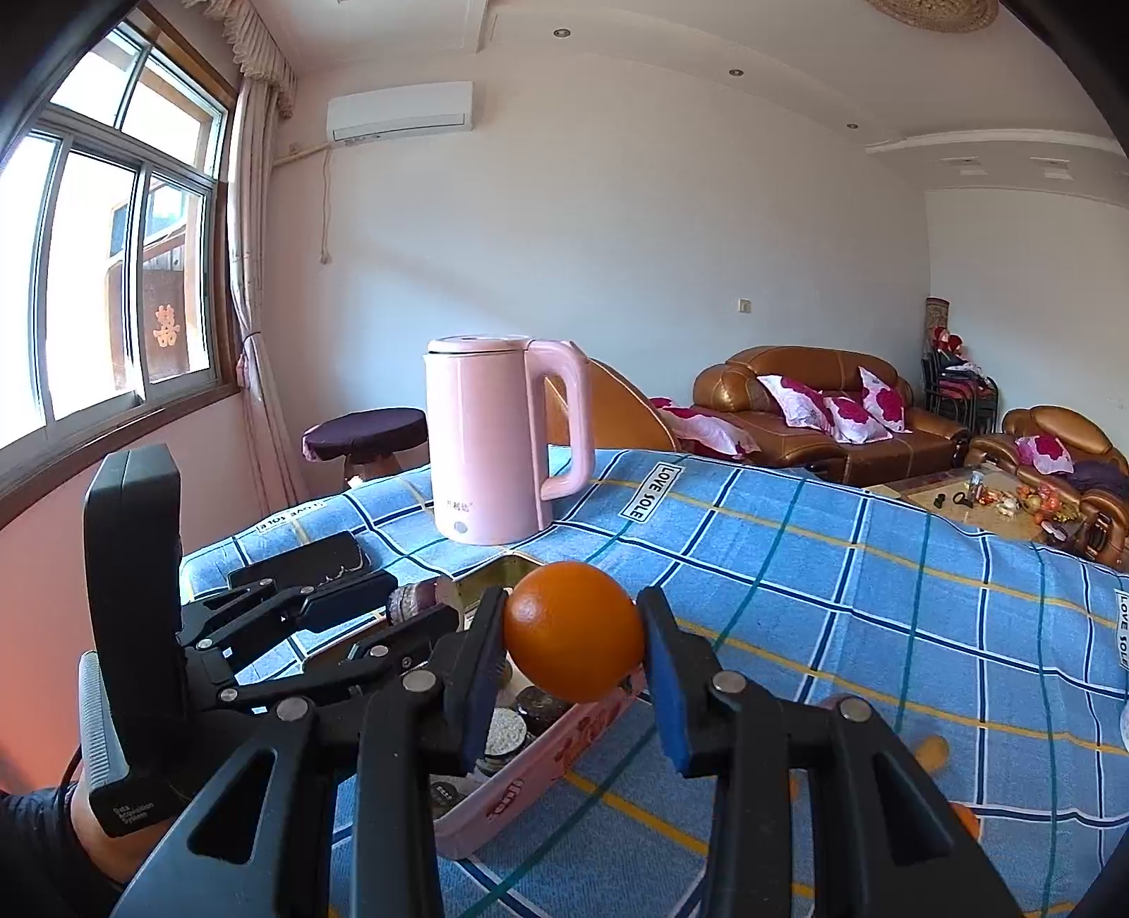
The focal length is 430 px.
(1) How wide does the bigger orange at (574, 629) measure?
[A] 6.8 centimeters
[B] 3.3 centimeters
Solution: [B]
